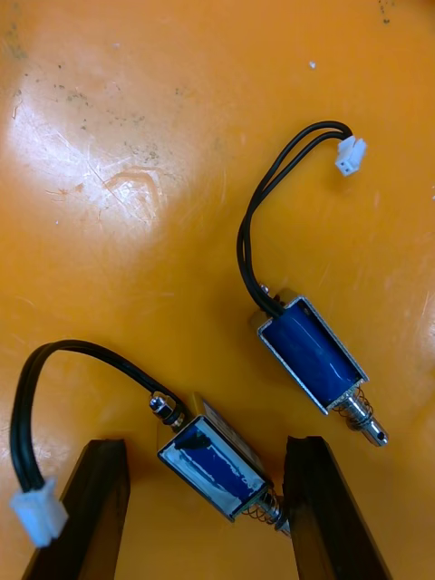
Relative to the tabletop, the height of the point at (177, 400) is 0.0 inches.
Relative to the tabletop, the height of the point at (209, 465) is 0.6 inches.
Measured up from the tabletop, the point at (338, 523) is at 1.3 inches.
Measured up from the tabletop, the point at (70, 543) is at 1.4 inches.
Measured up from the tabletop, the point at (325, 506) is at 1.2 inches.
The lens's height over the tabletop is 3.9 inches.
